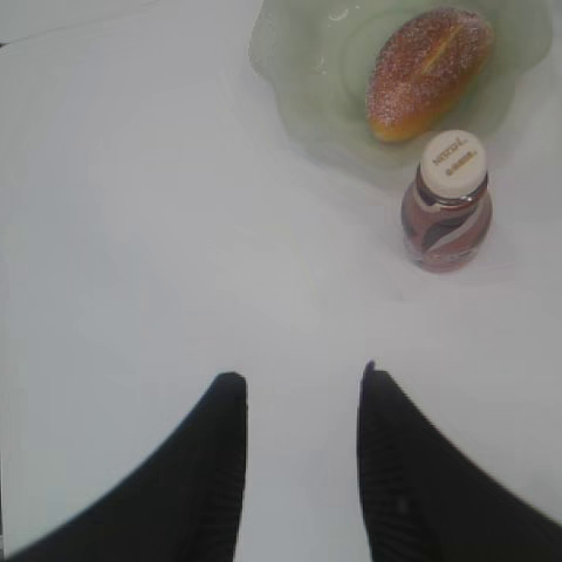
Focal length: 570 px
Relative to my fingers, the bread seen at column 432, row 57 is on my right.
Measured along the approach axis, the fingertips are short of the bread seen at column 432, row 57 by 32.9 centimeters.
